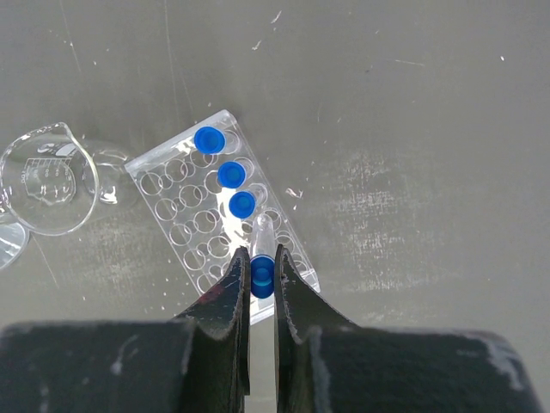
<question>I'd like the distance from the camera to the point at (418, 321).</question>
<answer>260 millimetres</answer>
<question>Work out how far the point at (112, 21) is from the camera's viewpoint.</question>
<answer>235 millimetres</answer>
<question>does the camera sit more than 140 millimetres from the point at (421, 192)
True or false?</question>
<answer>true</answer>
